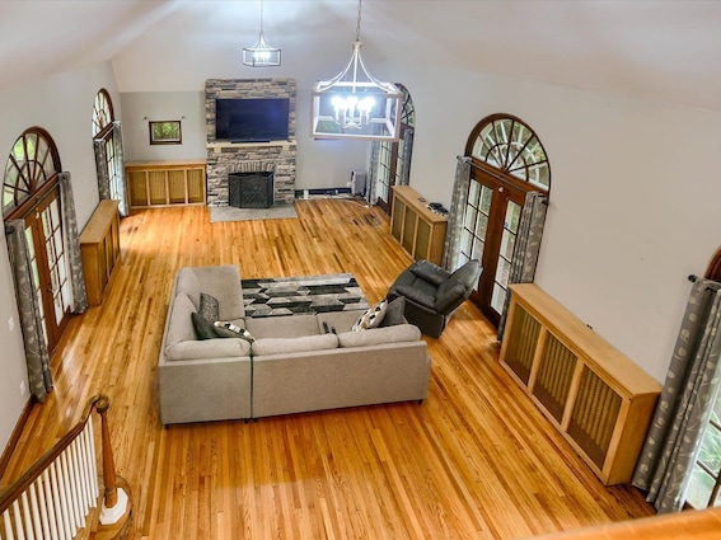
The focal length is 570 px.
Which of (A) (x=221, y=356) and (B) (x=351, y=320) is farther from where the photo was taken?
(B) (x=351, y=320)

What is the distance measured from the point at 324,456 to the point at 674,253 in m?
3.33

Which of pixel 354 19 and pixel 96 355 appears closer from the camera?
pixel 96 355

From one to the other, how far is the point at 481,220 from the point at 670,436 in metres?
3.92

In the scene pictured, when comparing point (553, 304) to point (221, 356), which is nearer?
point (221, 356)

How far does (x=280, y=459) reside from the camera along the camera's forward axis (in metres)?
4.92

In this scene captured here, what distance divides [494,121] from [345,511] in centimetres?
501

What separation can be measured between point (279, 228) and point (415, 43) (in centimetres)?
429

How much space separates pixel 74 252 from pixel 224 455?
342cm

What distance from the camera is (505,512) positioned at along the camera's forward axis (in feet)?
14.8

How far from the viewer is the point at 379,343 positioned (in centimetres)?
538

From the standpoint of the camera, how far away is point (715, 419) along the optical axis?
4.29m

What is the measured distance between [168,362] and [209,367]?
1.15 ft

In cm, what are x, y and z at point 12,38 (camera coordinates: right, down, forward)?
(-187, -124, 299)

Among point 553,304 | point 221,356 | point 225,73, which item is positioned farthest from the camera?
point 225,73

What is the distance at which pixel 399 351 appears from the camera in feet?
17.6

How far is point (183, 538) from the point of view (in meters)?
4.08

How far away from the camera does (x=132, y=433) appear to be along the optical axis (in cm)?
509

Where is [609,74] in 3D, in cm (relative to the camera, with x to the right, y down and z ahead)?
(203, -160, 466)

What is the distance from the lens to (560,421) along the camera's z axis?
18.1 ft

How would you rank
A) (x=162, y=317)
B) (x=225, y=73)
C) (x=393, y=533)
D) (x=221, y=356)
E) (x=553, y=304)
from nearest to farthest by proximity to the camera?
(x=393, y=533)
(x=221, y=356)
(x=553, y=304)
(x=162, y=317)
(x=225, y=73)

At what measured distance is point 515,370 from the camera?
6305 millimetres

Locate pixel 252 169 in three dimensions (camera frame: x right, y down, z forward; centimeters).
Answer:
(-223, -207, 1160)
